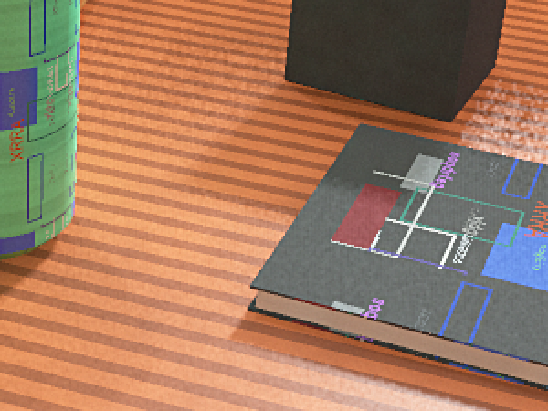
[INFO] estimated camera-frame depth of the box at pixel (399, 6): 576 millimetres
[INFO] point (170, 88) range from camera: 595 millimetres
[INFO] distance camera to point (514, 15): 698 millimetres
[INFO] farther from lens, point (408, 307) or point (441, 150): point (441, 150)
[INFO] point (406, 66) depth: 586 millimetres
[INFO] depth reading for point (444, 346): 445 millimetres
